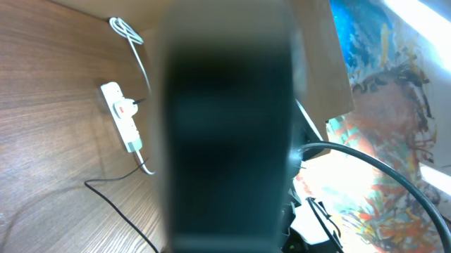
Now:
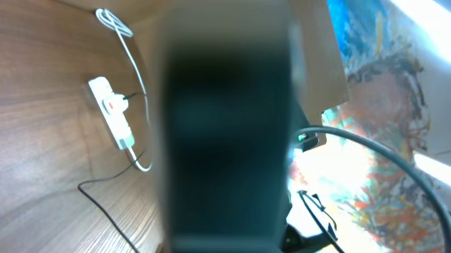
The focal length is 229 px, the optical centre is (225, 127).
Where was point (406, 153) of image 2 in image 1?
[412, 165]
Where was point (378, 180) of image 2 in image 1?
[383, 192]
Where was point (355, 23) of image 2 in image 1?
[360, 34]
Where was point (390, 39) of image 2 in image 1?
[396, 50]
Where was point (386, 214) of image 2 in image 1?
[392, 227]
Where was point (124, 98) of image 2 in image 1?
[134, 102]
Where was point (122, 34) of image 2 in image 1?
[133, 41]
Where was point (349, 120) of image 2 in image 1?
[354, 130]
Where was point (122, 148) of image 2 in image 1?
[130, 151]
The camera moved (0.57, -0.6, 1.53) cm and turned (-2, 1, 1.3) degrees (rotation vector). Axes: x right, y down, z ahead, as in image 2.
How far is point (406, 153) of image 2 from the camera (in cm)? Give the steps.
Same point in image 1: (412, 165)
Lens distortion: small
Corrected for the turn = (412, 165) rotated by (2, -1, -1.3) degrees = (405, 152)
Parallax in x = 405 - 406 = -1 px, too small to triangulate
Depth by eye ≈ 259.4 cm
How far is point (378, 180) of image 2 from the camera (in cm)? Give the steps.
Same point in image 1: (383, 192)
Lens distortion: small
Corrected for the turn = (383, 192) rotated by (2, -1, -1.3) degrees = (377, 179)
Parallax in x = 377 - 378 = -1 px, too small to triangulate
Depth by eye ≈ 271.1 cm
